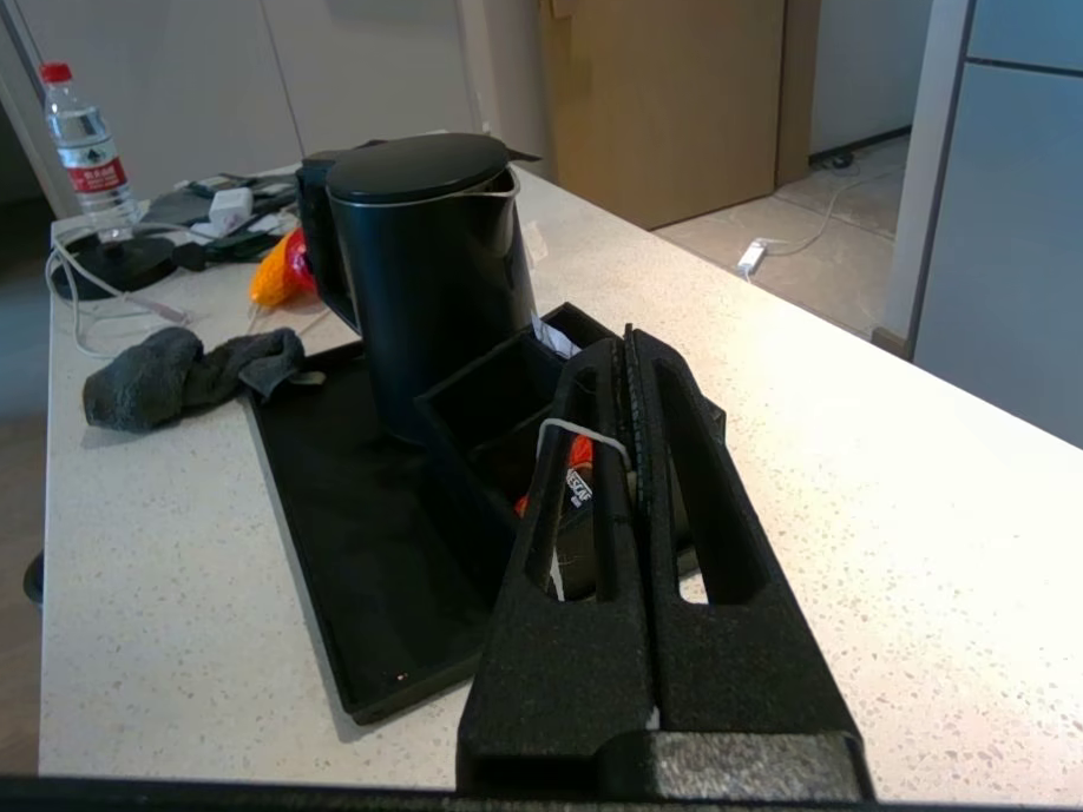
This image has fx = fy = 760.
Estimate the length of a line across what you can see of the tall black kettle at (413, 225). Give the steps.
True span ≈ 16.5 cm
Edges: (400, 139), (437, 382)
Span in pixels = √((437 − 400)² + (382 − 139)²) = 246 px
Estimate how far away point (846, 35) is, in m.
2.781
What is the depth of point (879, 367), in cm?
57.0
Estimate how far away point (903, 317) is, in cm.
173.4
